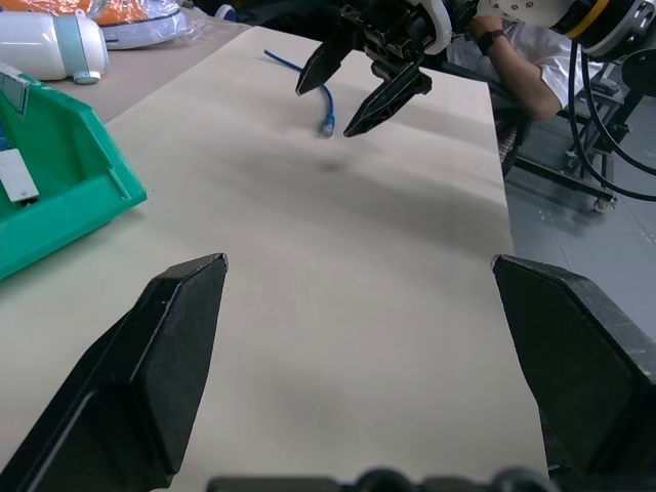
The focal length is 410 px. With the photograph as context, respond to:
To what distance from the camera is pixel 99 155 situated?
255 millimetres

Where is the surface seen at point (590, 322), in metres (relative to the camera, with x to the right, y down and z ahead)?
(0.045, 0.013, 0.068)

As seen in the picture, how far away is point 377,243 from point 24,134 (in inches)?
10.58

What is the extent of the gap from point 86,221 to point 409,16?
270 millimetres

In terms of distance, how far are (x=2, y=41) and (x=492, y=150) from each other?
487mm

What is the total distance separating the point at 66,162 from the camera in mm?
273

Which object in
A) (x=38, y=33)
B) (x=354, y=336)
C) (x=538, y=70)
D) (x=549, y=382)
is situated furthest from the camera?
(x=538, y=70)

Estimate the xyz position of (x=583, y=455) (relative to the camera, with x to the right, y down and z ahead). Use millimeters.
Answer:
(44, 36, 68)

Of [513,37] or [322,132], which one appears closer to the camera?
[322,132]

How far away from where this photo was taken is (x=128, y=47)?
46.9 centimetres

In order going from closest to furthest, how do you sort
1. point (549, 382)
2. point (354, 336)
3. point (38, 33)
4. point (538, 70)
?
point (549, 382) < point (354, 336) < point (38, 33) < point (538, 70)

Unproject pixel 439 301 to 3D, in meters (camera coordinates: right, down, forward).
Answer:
(0.076, 0.037, 0.275)

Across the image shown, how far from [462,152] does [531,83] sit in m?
0.790

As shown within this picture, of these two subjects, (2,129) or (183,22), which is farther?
(183,22)

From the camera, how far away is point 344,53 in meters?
0.366

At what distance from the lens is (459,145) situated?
44.9cm

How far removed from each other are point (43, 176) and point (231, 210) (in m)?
0.136

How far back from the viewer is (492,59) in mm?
1080

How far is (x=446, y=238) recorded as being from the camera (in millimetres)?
331

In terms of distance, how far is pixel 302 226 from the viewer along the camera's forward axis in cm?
30.5

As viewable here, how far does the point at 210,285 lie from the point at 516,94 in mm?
1199

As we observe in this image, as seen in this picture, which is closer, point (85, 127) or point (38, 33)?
point (85, 127)

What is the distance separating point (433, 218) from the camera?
0.345m
